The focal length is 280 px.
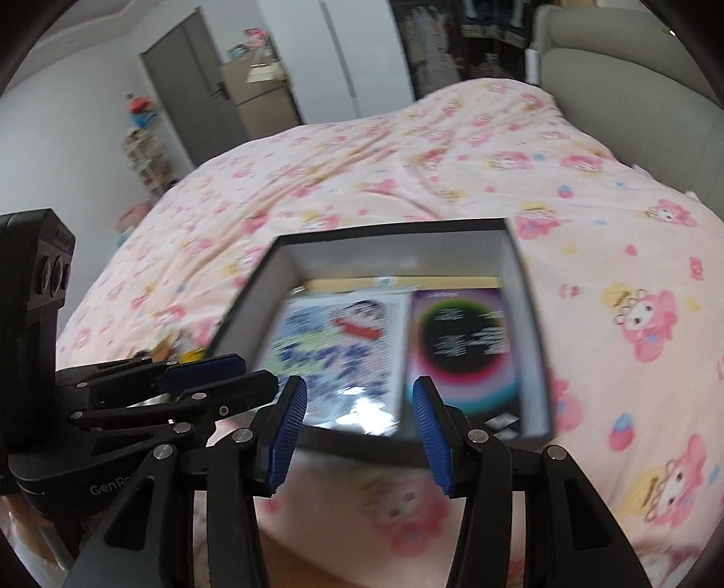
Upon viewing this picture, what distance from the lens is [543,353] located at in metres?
0.166

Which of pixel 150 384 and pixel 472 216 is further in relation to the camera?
pixel 472 216

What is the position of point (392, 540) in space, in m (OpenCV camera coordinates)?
(0.028, 0.193, 0.174)

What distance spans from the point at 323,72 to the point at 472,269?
176.1cm

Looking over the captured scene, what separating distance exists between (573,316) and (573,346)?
3.7cm

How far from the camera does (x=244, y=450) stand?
0.226ft

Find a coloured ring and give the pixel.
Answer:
[462, 344]

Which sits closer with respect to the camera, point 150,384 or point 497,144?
point 150,384

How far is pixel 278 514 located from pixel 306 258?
31.3 cm

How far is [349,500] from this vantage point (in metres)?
0.204

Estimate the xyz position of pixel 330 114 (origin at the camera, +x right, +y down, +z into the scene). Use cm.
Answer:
(-18.5, -129.9, 151.2)

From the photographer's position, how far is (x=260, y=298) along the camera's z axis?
0.325 metres

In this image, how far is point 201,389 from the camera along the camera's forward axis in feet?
0.350

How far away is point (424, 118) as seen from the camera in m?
0.765

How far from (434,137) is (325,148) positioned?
33.9cm

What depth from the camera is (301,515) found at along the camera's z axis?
0.658 feet

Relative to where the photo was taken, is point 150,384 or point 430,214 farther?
point 430,214

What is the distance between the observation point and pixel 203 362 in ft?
0.473
